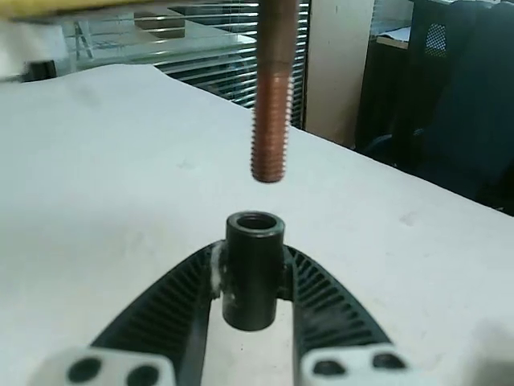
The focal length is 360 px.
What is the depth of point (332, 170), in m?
0.451
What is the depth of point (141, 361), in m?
0.074
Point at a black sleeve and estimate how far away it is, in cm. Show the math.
Location: (254, 240)
Edge pixels: (246, 330), (255, 212)
Size in pixels = sqrt((255 - 246)^2 + (330 - 212)^2) = 118 px
True size: about 4.2 cm
Distance = focal length * true size / size in pixels = 360 * 4.2 / 118 = 12.8 cm
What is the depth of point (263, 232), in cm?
12.0
